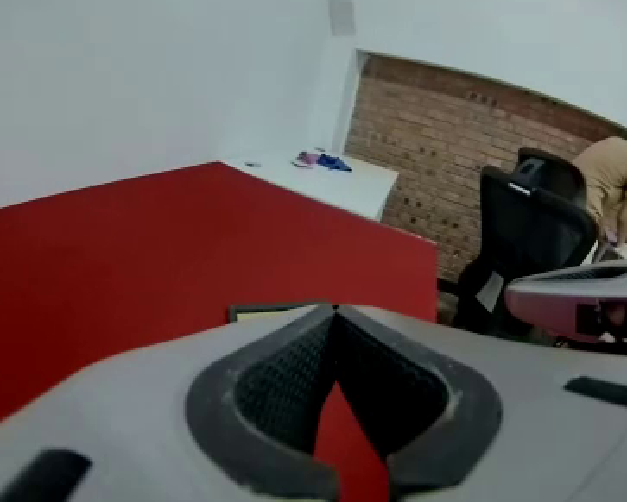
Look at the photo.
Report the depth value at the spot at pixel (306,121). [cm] 135.2 cm
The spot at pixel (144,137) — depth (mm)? 604 mm
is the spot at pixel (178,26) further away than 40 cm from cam yes
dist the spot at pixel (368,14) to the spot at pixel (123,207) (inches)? 64.0 in
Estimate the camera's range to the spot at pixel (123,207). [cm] 51.0 cm
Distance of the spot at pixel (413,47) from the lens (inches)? 44.5 in
